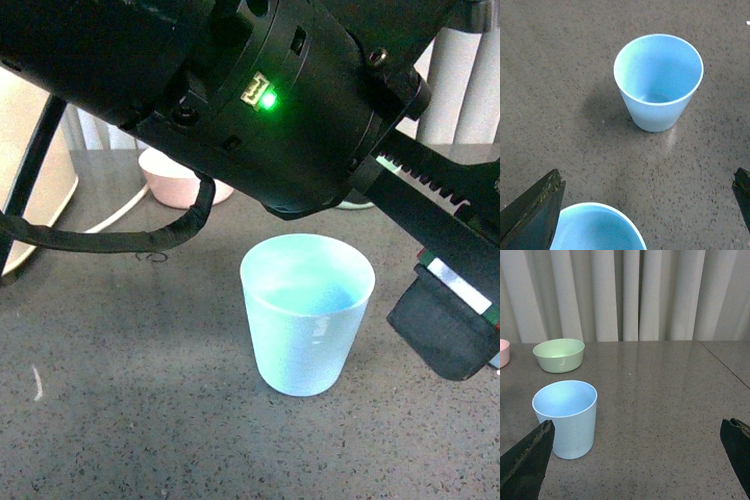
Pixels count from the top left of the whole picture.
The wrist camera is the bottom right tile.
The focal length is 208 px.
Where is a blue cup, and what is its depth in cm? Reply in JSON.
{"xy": [565, 417], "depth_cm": 21.7}
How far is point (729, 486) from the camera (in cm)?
23.6
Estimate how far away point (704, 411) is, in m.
0.352
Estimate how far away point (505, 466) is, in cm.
6.7
